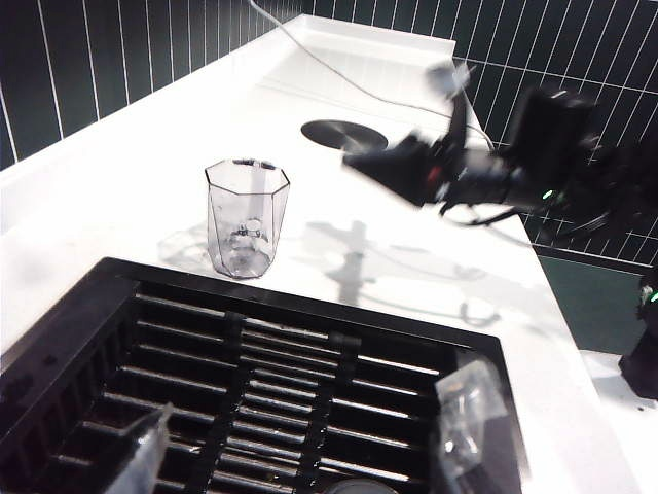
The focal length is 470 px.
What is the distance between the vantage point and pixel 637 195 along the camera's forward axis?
0.394 meters

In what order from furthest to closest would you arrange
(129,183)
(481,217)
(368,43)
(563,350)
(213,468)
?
(368,43), (481,217), (129,183), (563,350), (213,468)

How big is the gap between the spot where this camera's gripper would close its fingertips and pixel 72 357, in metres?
0.325

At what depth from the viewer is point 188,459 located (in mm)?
378

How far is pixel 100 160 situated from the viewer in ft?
2.018

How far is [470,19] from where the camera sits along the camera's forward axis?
169.0 centimetres

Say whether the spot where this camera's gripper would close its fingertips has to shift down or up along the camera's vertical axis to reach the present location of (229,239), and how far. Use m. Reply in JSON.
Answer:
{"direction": "up", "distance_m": 0.047}

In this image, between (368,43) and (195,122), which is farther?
(368,43)

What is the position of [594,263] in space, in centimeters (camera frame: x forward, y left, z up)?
(211.9, -116.0, -7.1)

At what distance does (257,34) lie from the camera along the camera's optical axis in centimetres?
122.0

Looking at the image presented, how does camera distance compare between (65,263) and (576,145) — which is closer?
(576,145)

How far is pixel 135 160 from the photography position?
666 mm

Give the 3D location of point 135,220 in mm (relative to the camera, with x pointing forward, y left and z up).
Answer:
(535, 232, 31)

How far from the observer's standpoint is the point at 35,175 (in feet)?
1.647

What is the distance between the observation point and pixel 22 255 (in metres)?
0.453

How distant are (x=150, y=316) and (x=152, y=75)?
0.452m

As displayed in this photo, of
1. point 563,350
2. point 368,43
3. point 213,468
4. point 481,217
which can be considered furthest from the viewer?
point 368,43

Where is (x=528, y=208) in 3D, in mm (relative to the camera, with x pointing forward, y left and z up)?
(438, -179, 37)

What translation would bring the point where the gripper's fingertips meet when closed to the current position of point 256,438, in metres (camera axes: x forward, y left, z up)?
(0.304, 0.060, -0.125)

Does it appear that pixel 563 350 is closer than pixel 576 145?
No

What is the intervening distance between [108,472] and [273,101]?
993 mm

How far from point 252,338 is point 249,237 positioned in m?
0.097

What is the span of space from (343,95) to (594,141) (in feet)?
2.589

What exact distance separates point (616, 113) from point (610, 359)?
159.4 cm

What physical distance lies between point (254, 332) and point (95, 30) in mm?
428

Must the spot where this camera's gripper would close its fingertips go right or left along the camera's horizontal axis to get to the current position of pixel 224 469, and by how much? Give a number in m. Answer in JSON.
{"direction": "left", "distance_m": 0.081}

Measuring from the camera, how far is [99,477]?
7.8 cm
